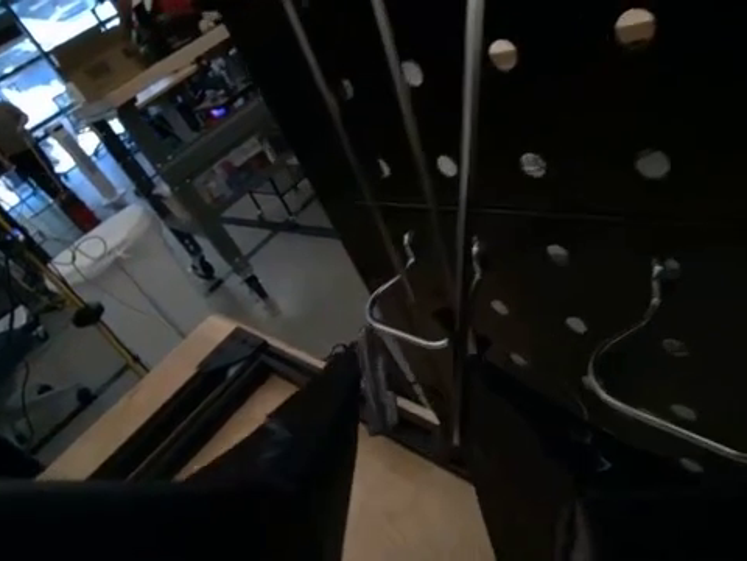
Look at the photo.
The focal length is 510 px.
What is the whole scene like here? The view is tilted, with dark gripper fingers reaching in from the bottom toward a black board with round holes and bent metal hooks. A light wooden surface with a black frame on it sits below. Behind it is a cluttered room with a workbench, a pale bin-like container and bright windows.
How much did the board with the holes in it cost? I can't tell its price from a photo.
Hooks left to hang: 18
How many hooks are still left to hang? 18 hooks.
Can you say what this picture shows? It shows a close view of a dark perforated board with curved metal hooks, beside a wooden surface in a workshop-like room.
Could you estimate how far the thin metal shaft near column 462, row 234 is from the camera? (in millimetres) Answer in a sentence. I'd say 175 mm.
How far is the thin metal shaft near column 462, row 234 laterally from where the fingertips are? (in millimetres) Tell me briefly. From here, 23 mm right.
